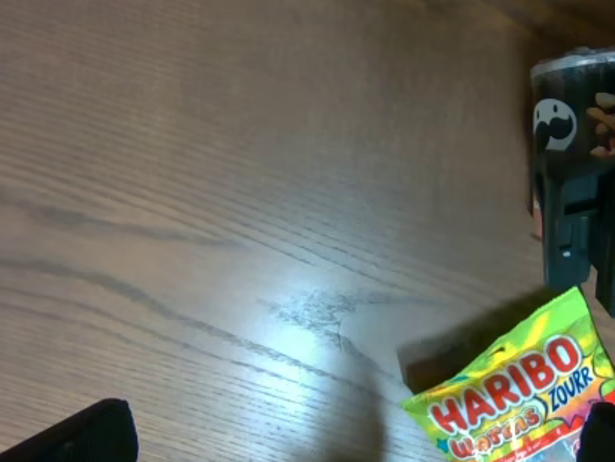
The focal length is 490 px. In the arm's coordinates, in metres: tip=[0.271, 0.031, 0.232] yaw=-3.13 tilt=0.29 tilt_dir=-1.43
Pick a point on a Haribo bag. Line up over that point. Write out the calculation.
Haribo bag: pixel (500, 417)
Spot straight below the gripper: (364, 245)
Offset right in the picture ≈ 0.094 m
Offset up in the picture ≈ -0.111 m
Picture right, in the arm's axes = (cos(yaw), sin(yaw)) = (cos(-3.13), sin(-3.13)) = (-1.000, -0.012)
Picture up, in the arm's axes = (-sin(yaw), cos(yaw)) = (0.012, -1.000)
Move = offset right × picture right + offset up × picture up = 0.094 × (-1.000, -0.012) + (-0.111) × (0.012, -1.000) = (-0.095, 0.110) m
New position = tip + move = (0.271, 0.031) + (-0.095, 0.110) = (0.176, 0.141) m
Length of the move = √((-0.095)² + 0.110²) = 0.145 m
Lined up already (within 0.02 m)? 0.145 ≥ 0.02, so no
